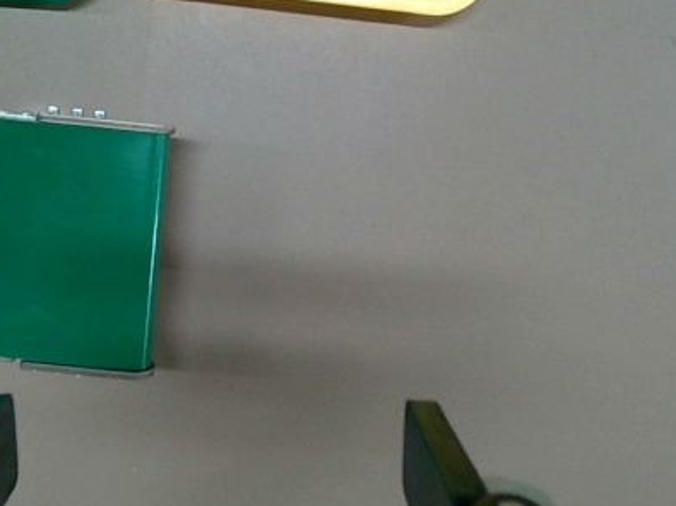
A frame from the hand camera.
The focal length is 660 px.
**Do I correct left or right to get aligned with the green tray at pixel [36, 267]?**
Left.

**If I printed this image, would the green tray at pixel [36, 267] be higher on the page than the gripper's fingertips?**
Yes.

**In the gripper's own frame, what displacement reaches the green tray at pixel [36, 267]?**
Left by 12.5 cm, down by 2.6 cm, forward by 24.6 cm.

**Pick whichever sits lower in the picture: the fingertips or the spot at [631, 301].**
The fingertips.

